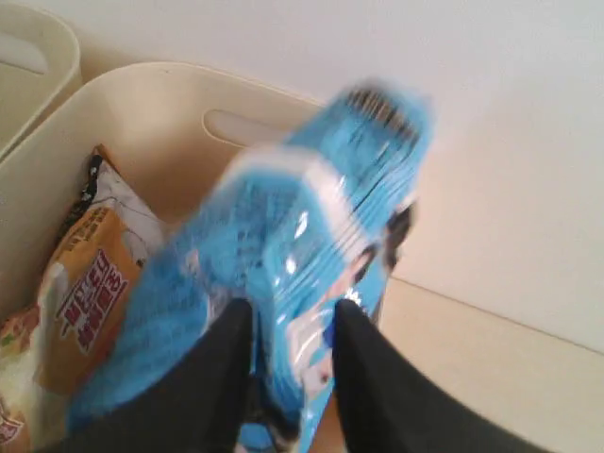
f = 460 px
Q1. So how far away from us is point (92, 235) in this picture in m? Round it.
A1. Looks like 0.24 meters.

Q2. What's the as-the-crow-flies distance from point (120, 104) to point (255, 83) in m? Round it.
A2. About 0.08 meters, straight-line.

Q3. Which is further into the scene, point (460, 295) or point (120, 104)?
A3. Farther: point (460, 295)

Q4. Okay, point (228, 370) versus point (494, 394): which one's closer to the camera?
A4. Point (228, 370) is the nearer one.

